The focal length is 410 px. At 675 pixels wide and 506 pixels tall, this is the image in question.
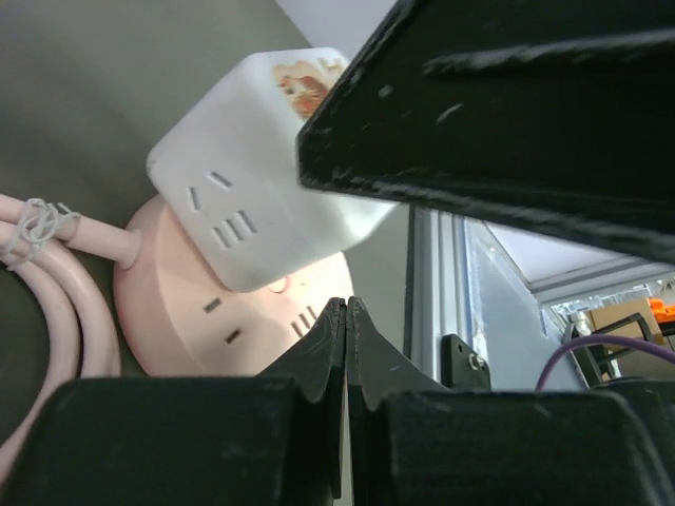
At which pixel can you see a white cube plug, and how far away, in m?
(254, 201), 0.115 m

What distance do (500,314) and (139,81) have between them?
41.1 centimetres

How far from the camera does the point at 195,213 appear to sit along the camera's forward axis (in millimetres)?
127

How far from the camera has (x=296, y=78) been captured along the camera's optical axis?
110mm

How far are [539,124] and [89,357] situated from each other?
130mm

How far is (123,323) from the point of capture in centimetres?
13.5

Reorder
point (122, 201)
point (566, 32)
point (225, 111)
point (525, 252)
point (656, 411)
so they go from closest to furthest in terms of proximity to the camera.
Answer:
point (566, 32)
point (225, 111)
point (122, 201)
point (656, 411)
point (525, 252)

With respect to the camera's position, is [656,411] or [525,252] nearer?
[656,411]

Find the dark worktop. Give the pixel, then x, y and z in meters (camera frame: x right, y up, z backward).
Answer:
[96,95], at (-0.096, 0.062, -0.159)

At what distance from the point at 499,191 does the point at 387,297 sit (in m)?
0.227

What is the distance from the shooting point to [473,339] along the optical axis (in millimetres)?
372

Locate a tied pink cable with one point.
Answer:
[53, 306]

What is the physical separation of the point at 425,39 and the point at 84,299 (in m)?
0.117

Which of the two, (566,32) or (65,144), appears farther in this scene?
(65,144)

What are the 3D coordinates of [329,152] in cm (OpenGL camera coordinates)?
(-0.3, 2.0, -8.3)

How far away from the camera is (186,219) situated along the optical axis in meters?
0.129

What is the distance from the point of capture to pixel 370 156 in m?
0.078

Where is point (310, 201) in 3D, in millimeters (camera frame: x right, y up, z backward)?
(-8, 14, -108)

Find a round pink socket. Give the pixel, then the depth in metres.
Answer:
(174,317), 0.125 metres

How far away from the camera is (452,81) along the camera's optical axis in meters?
0.067

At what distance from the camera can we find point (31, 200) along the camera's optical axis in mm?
116
